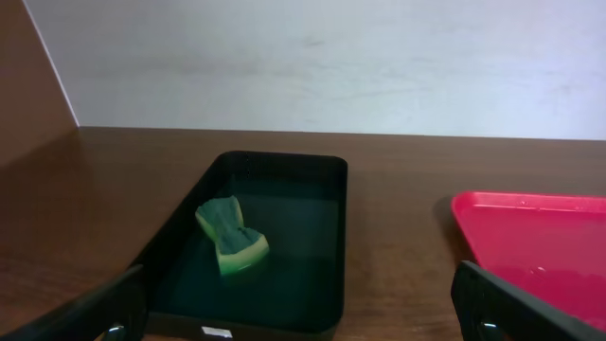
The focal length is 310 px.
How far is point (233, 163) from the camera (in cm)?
46.3
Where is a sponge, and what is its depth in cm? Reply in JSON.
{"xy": [240, 244], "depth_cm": 30.6}
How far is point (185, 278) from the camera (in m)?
0.305
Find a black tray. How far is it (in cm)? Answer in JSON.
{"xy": [287, 186], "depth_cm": 44.9}
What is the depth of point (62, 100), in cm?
62.5
